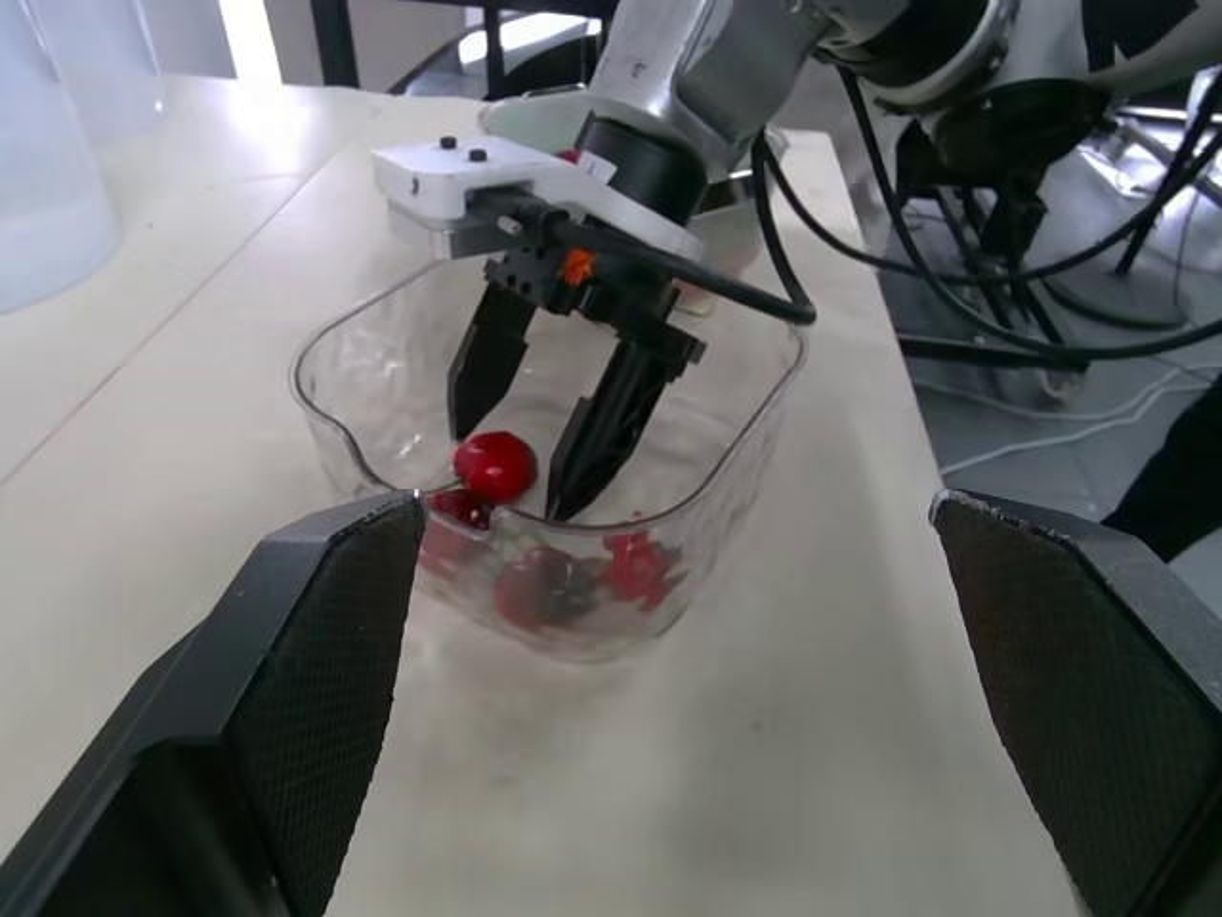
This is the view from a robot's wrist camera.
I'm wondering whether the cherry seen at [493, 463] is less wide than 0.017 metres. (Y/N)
N
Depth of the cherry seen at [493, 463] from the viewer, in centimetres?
28.3
